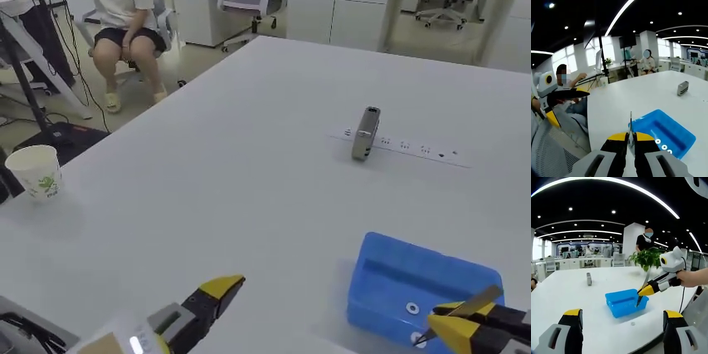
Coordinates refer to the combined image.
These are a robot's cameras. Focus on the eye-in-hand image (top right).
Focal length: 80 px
How far does the blue container seen at 645,117 lie from the point of view of this shot? Don't use digits.
Nine inches
I'd like the distance from the camera to the point at 631,87. Don't use digits.
Twenty-three inches
Checking: how far is the blue container seen at 645,117 from the point at 598,119? Don't use digits.
Eight inches
Depth to the point at 588,122, please. Don't use digits.
Twelve inches
What is the depth value of the point at 575,57? Don't use digits.
One hundred thirty-three inches
Along the viewing direction, how far away is the point at 598,119? Don't use digits.
Thirteen inches
In the actual world, the point at 631,87 is how far from the point at 588,122? Don't use digits.
Sixteen inches
